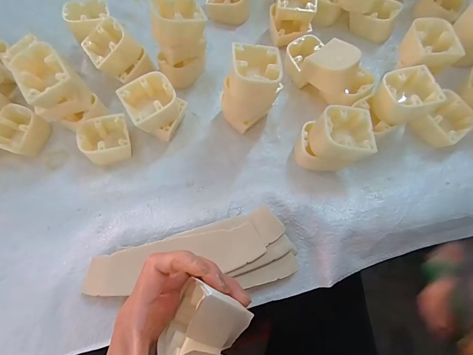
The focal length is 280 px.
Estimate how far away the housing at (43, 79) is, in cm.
31.0
